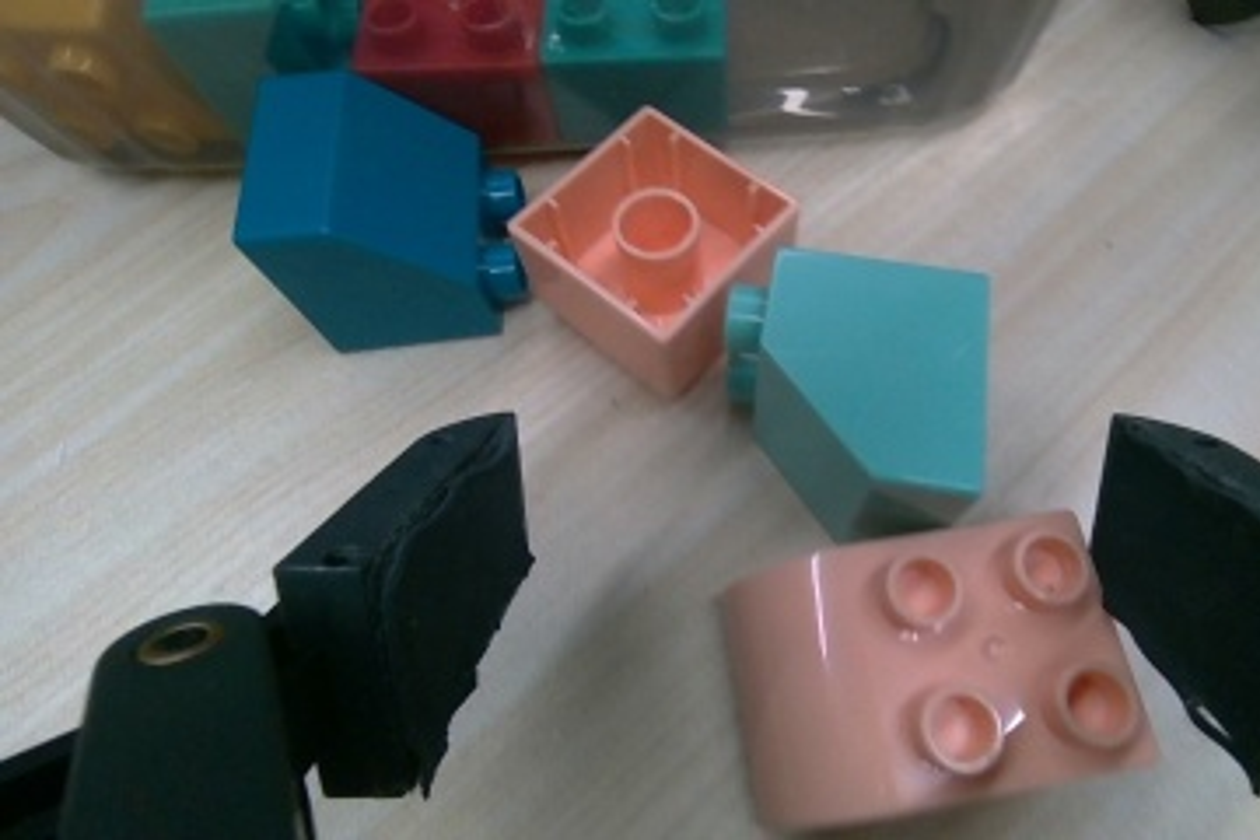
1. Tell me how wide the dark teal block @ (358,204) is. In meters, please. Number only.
0.034
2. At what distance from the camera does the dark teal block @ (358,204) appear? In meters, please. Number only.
0.110
